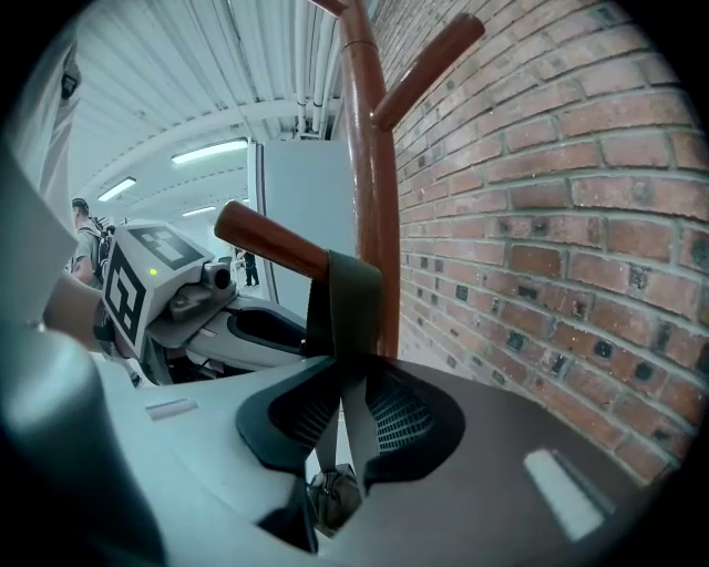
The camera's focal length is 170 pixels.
**Question:** Estimate the camera's range to pixel (335, 308). (Unit: millimetres) A rough figure will do.
**Answer:** 99 mm.

**Question:** depth of pixel (373, 194)
(Unit: millimetres) A rough figure will do.
**Answer:** 100 mm.

**Question:** Compare the depth of pixel (506, 264) and pixel (459, 152); which is closer to the camera?
**Answer:** Pixel (506, 264).

**Question:** Which is more close to camera, pixel (227, 282) or pixel (408, 301)?
**Answer:** Pixel (227, 282).

**Question:** What's the distance from my viewpoint to pixel (267, 354)? (Unit: millimetres) A rough figure will do.
**Answer:** 98 mm.

**Question:** Pixel (267, 354) and pixel (373, 194): distance? (Unit: millimetres) A rough figure will do.
**Answer:** 126 mm.

**Question:** How much is the distance from pixel (506, 264) to pixel (459, 152)? (Unit: millimetres) A rough figure will do.
**Answer:** 305 mm.

